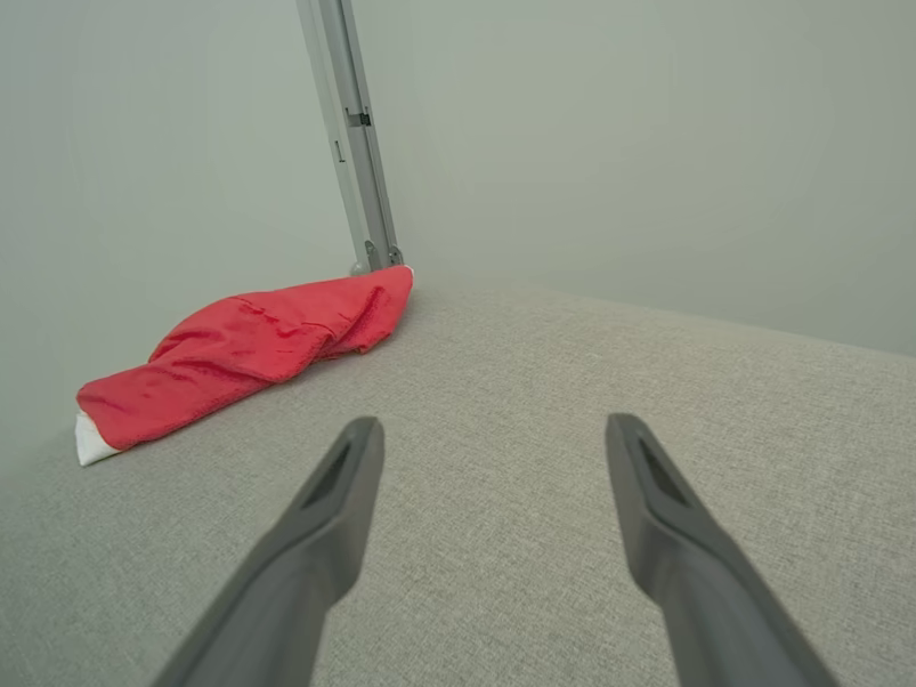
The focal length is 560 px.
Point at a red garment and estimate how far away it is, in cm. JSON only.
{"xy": [246, 349], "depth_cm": 43.7}
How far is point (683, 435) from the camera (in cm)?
32.4
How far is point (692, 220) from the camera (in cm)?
77.3
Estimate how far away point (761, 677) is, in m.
0.06
